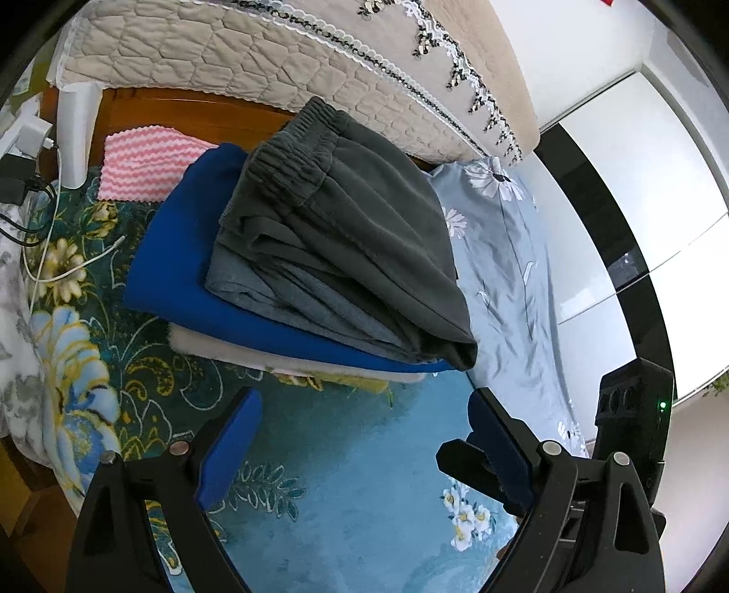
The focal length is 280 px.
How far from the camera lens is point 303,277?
19.0 centimetres

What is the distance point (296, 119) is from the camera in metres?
0.16

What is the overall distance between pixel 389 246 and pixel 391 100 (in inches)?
17.50

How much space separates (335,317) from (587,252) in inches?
60.33

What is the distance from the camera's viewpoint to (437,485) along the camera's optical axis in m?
0.37

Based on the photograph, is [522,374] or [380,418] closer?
[380,418]

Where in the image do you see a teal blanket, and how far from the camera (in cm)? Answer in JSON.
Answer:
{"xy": [346, 461], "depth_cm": 30.9}

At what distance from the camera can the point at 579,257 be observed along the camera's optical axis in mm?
1140

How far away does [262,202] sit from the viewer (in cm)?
15.8

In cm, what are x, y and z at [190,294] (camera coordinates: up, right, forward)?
(1.4, -12.0, 16.9)

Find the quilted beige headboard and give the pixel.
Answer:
(255, 59)

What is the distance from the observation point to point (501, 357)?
0.58m

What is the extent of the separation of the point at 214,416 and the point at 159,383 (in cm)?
6.7

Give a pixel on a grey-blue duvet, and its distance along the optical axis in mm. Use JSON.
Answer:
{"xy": [510, 274], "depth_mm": 670}

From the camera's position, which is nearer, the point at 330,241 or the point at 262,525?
the point at 330,241

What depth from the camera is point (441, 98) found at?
0.47m

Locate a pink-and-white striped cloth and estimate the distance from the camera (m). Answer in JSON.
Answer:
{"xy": [141, 169], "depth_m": 0.265}

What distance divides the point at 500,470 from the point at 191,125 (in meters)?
0.52

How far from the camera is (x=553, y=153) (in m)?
1.07

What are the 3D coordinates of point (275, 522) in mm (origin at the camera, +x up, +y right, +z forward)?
(-217, -91, 226)
